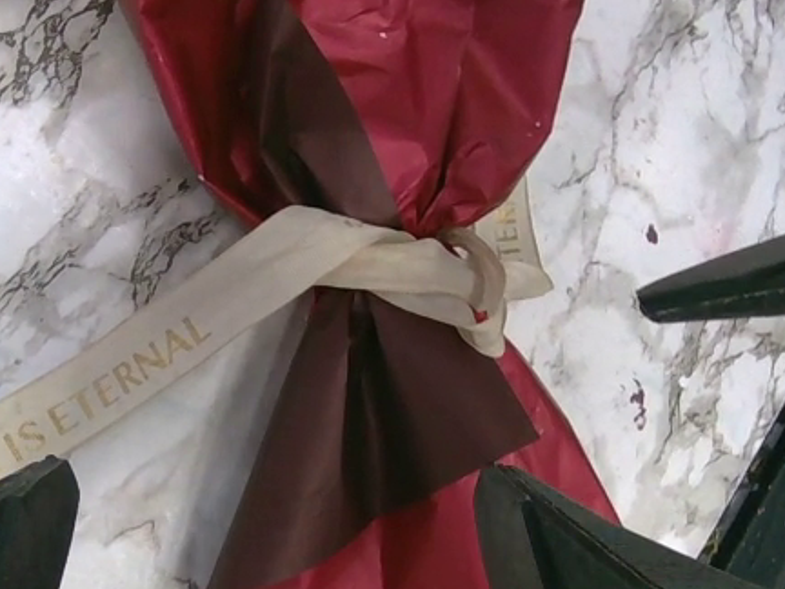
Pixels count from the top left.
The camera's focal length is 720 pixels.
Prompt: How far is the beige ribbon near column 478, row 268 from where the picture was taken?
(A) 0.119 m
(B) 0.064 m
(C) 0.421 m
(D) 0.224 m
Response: D

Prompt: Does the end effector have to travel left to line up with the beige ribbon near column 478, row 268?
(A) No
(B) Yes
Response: A

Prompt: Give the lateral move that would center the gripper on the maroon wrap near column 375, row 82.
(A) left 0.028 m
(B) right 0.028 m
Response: B

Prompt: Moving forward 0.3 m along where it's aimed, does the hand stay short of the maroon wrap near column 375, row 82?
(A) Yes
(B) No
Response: B

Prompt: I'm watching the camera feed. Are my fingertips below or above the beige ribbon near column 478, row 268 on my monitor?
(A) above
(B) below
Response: B

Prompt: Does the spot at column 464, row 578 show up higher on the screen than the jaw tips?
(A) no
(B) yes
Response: A

